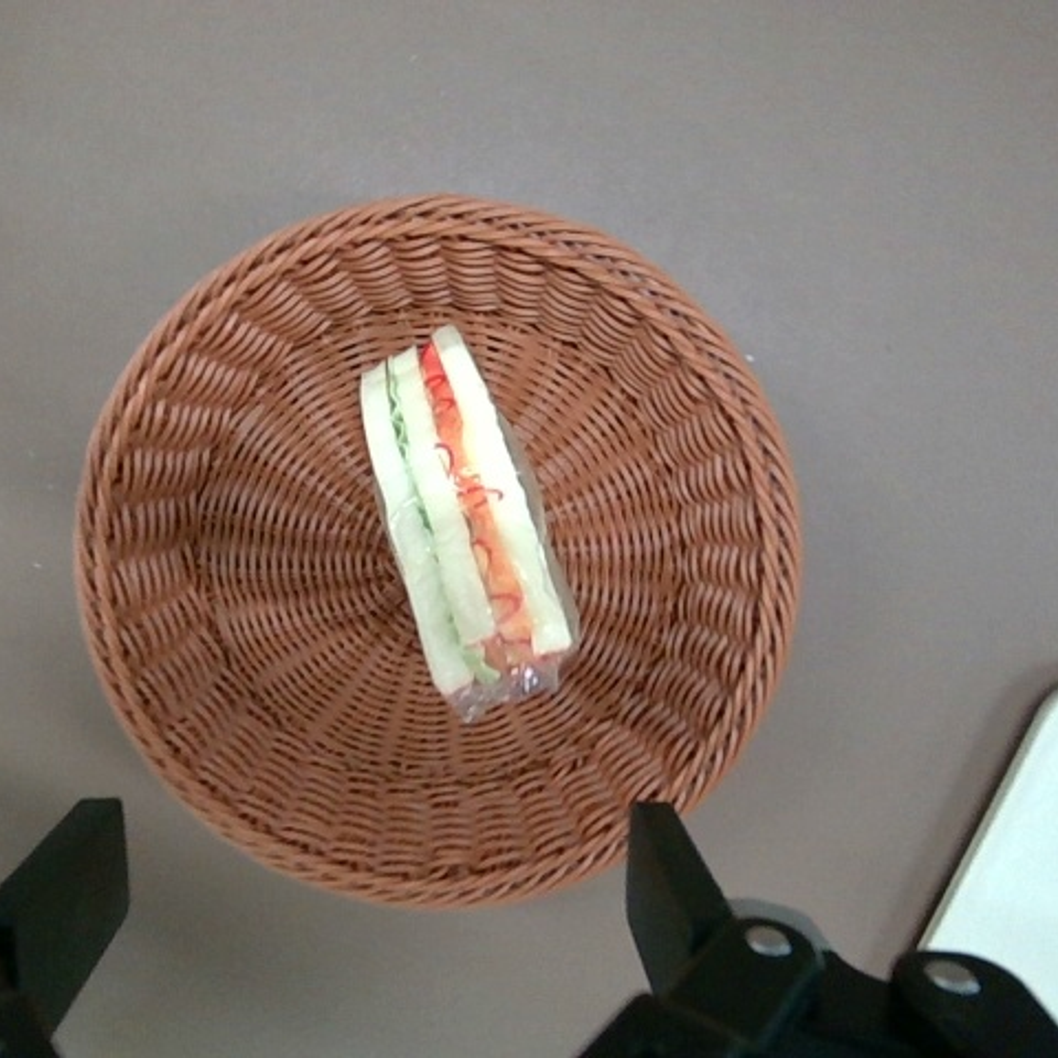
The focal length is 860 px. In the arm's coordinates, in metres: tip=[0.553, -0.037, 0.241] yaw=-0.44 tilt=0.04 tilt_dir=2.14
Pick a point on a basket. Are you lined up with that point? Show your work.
Basket: pixel (243, 596)
Spot straight below the gripper: (418, 653)
Error right in the picture ~ -0.086 m
Error up in the picture ~ -0.006 m, ignoring height (the point only appears above the landing spot because of the viewpoint)
Picture right, in the arm's axes = (cos(yaw), sin(yaw)) = (cos(-0.44), sin(-0.44)) = (0.905, -0.426)
Picture up, in the arm's axes = (-sin(yaw), cos(yaw)) = (0.426, 0.905)
Move = error right * picture right + error up * picture up = -0.086 * (0.905, -0.426) + (-0.006) * (0.426, 0.905) = (-0.080, 0.031) m
Target = tip + move = (0.553, -0.037) + (-0.080, 0.031) = (0.473, -0.006) m
Distance to move = sqrt((-0.080)**2 + 0.031**2) = 0.086 m
Lined up (within 0.02 m)? 0.086 >= 0.02, so no
